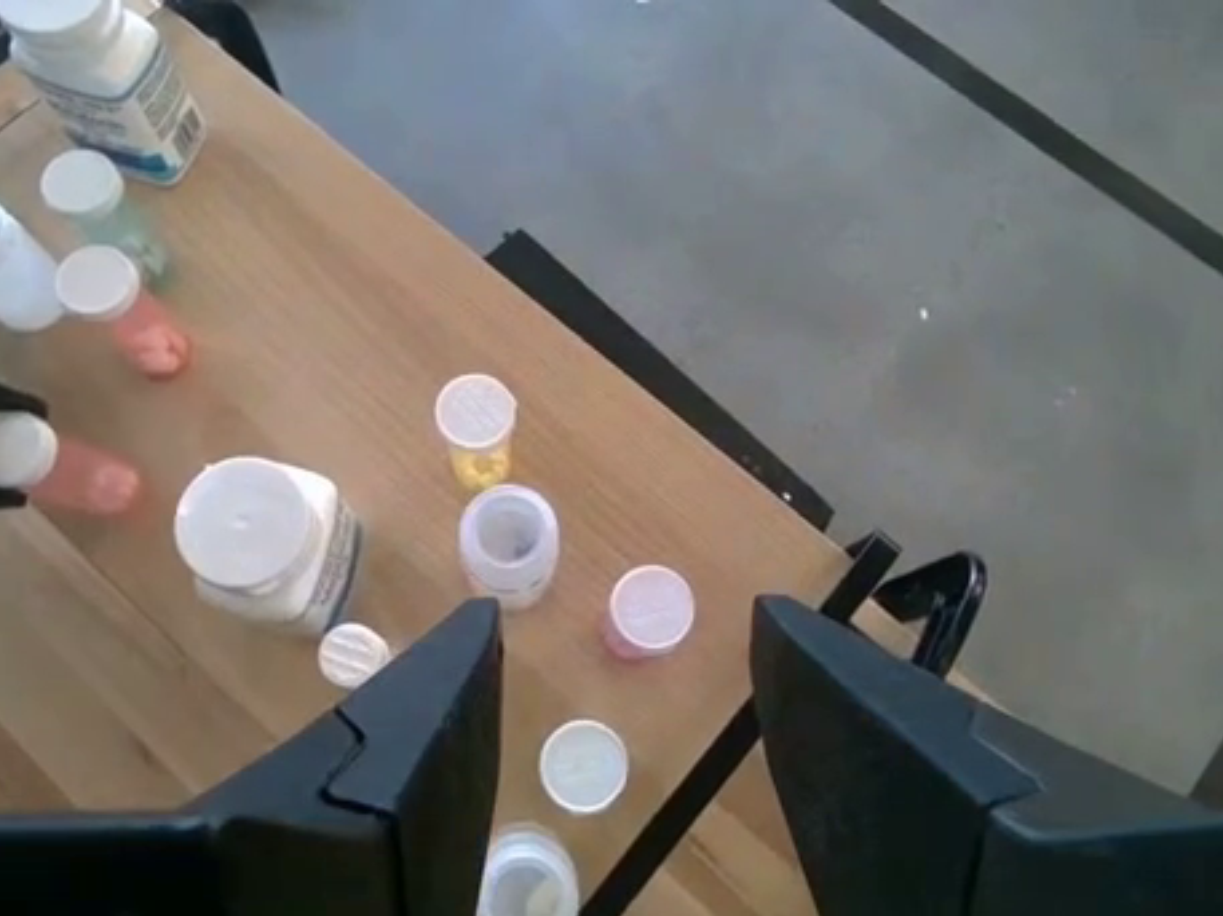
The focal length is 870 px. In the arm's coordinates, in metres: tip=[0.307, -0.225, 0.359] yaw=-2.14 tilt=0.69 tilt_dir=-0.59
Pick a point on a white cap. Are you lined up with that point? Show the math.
White cap: at (584, 759)
Spot straight below the gripper: (583, 724)
Offset right in the picture ≈ 0.000 m
Offset up in the picture ≈ -0.011 m
Picture right, in the arm's axes = (cos(yaw), sin(yaw)) = (cos(-2.14), sin(-2.14)) = (-0.539, -0.842)
Picture up, in the arm's axes = (-sin(yaw), cos(yaw)) = (0.842, -0.539)
Move = offset right × picture right + offset up × picture up = 0.000 × (-0.539, -0.842) + (-0.011) × (0.842, -0.539) = (-0.009, 0.006) m
Goal = tip + move = (0.307, -0.225) + (-0.009, 0.006) = (0.298, -0.219) m
Distance to move = √((-0.009)² + 0.006²) = 0.011 m
Lined up (within 0.02 m)? 0.011 < 0.02, so yes
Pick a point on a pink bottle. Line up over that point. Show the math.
Pink bottle: at (97, 282)
Spot straight below the gripper: (583, 724)
Offset right in the picture ≈ -0.168 m
Offset up in the picture ≈ 0.144 m
Picture right, in the arm's axes = (cos(yaw), sin(yaw)) = (cos(-2.14), sin(-2.14)) = (-0.539, -0.842)
Picture up, in the arm's axes = (-sin(yaw), cos(yaw)) = (0.842, -0.539)
Move = offset right × picture right + offset up × picture up = -0.168 × (-0.539, -0.842) + 0.144 × (0.842, -0.539) = (0.212, 0.064) m
Goal = tip + move = (0.307, -0.225) + (0.212, 0.064) = (0.519, -0.161) m
Distance to move = √(0.212² + 0.064²) = 0.221 m
Already lined up (within 0.02 m)? 0.221 ≥ 0.02, so no
